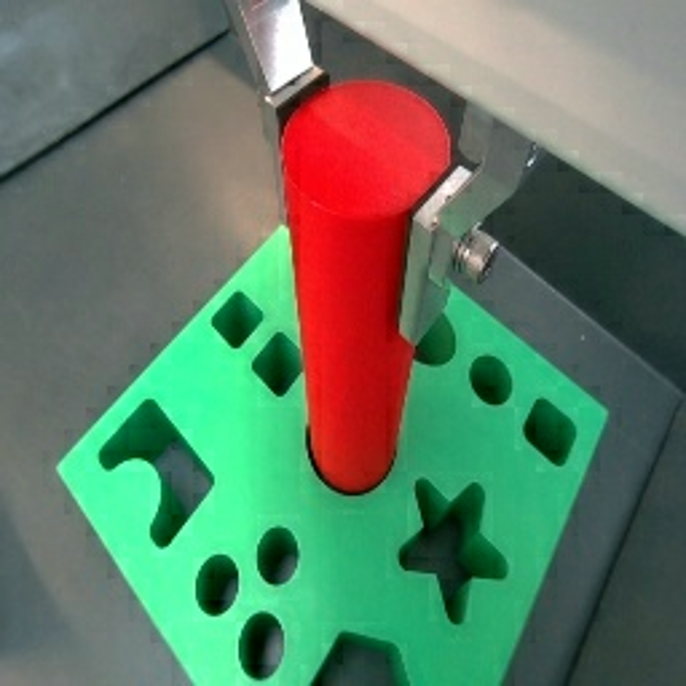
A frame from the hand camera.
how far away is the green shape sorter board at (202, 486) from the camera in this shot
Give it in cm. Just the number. 27.7
